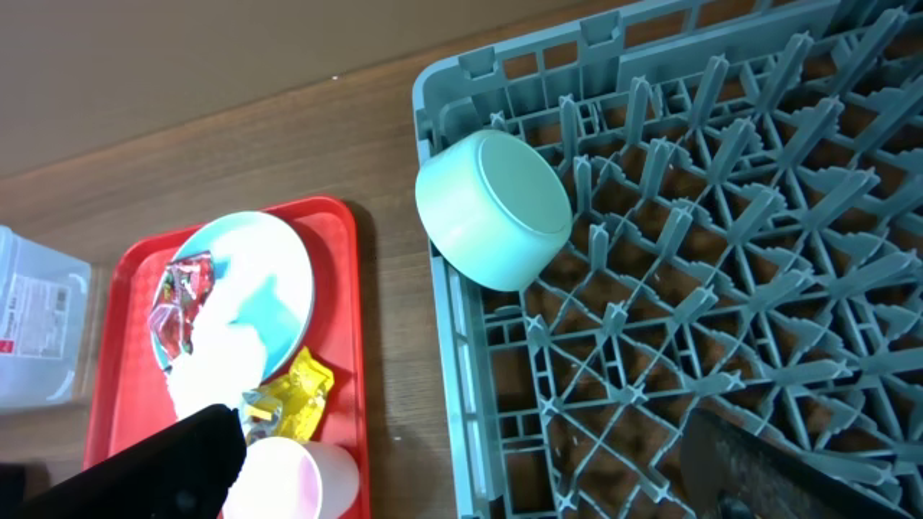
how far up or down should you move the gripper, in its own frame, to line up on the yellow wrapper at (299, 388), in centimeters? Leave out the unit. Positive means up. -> -20.4
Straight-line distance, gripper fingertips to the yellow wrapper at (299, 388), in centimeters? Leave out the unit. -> 35.5
